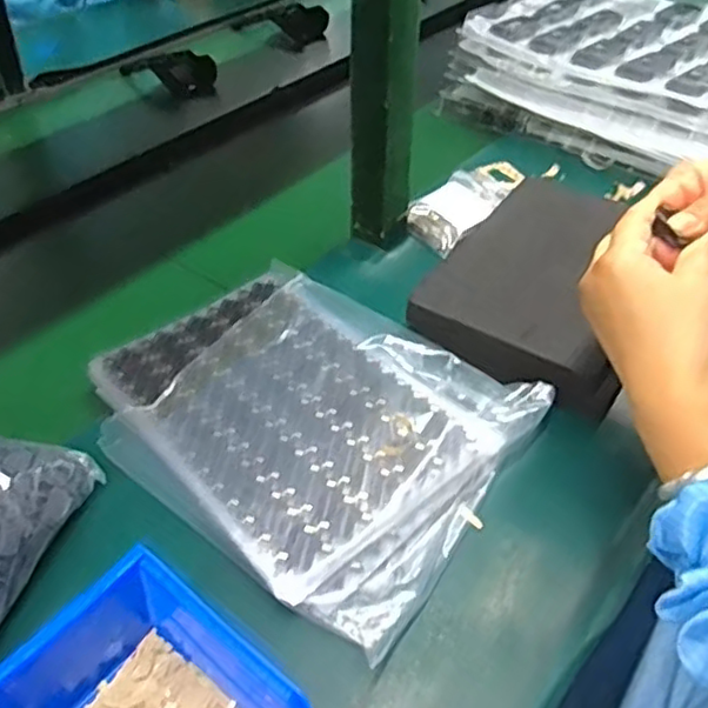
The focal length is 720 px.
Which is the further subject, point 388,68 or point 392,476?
point 388,68

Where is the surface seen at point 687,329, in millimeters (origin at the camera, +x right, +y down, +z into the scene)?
(188, -15, 429)

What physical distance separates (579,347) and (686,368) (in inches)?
5.46

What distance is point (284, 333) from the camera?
0.593 meters

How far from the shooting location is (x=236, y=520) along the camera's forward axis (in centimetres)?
46.3

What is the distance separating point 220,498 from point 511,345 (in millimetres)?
243

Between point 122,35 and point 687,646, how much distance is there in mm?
1617

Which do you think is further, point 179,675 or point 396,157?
point 396,157

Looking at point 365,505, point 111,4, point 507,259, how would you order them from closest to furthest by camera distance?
point 365,505, point 507,259, point 111,4

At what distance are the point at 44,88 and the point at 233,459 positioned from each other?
0.837m

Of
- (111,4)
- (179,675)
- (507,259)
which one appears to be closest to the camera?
(179,675)

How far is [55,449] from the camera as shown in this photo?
1.524ft

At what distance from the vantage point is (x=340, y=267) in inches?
27.00

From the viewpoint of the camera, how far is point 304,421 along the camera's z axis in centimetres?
52.7

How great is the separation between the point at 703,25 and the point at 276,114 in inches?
22.04

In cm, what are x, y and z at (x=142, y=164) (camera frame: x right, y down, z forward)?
(-26.5, -23.9, 86.6)

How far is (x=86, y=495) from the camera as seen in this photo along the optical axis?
0.470 m

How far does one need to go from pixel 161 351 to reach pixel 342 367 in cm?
14.7

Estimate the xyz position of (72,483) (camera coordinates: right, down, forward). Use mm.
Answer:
(-185, 85, 460)

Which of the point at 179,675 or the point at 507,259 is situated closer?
the point at 179,675

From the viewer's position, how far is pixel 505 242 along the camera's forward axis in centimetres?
66.2

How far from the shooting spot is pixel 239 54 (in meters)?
1.168

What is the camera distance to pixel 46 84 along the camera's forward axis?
3.472 feet
